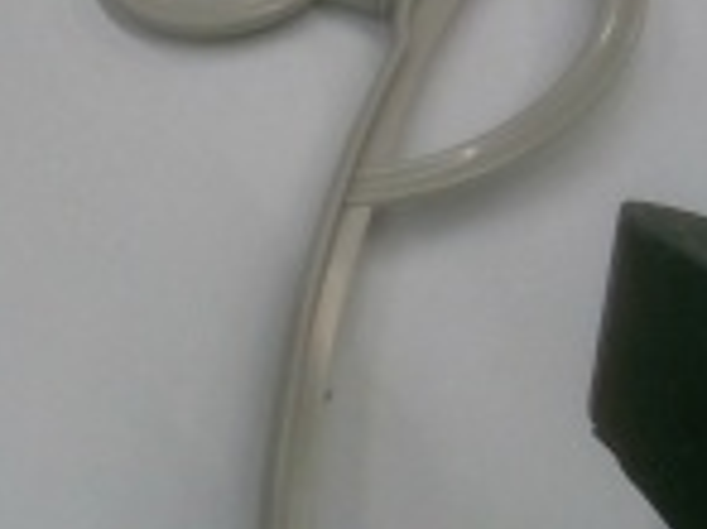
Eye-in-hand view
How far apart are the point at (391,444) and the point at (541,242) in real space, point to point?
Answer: 5.5 centimeters
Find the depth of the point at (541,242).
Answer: 22.6 centimeters
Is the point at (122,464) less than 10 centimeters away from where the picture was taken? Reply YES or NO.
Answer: NO
